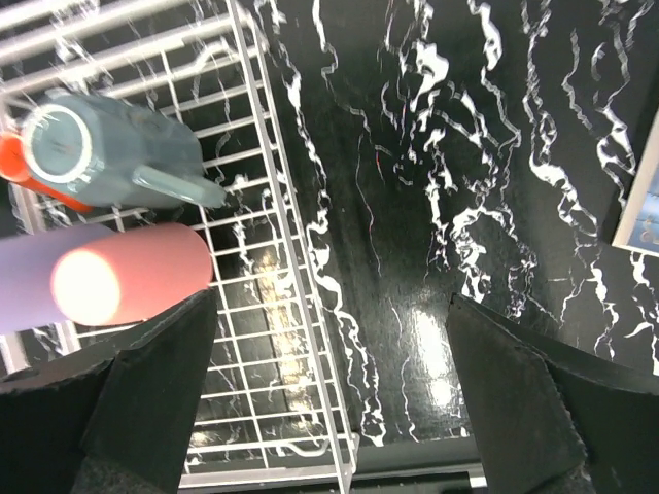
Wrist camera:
Passing an item from the spot of the small orange cup at 14,170 to the spot of the pink cup at 122,278, which image direction does it move: right or left?
Options: left | right

right

Sweeping a vertical line from the image's left edge toward its right, would it reach the pink cup at 122,278 before the small orange cup at 14,170?
Options: no | yes

no

